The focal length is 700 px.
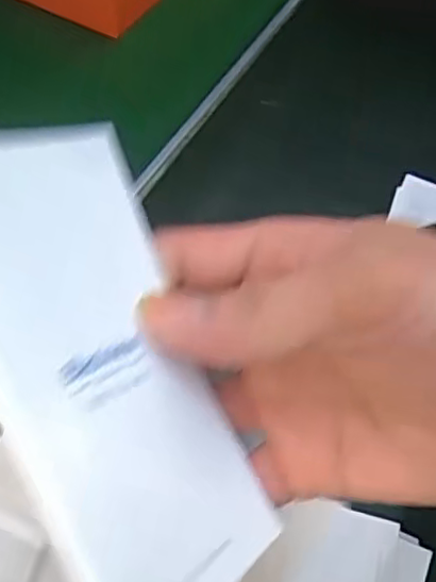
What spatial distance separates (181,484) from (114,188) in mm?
78

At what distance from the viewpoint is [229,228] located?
207 millimetres

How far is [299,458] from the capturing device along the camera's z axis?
20.1 cm

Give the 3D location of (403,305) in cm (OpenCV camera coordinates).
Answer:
(4.5, 0.4, 17.1)

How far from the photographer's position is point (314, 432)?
0.201 m

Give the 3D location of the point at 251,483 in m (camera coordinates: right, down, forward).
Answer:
(0.009, 0.053, 0.193)

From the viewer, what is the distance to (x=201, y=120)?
0.550 m

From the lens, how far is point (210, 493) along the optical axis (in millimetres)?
181

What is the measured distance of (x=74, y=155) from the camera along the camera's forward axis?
18.0 centimetres

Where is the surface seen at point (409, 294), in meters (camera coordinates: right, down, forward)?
(0.046, 0.001, 0.171)

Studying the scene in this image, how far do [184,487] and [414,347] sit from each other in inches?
2.61

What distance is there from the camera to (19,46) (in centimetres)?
66.7

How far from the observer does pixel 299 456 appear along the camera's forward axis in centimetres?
20.1

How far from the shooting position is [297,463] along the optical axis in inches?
7.90
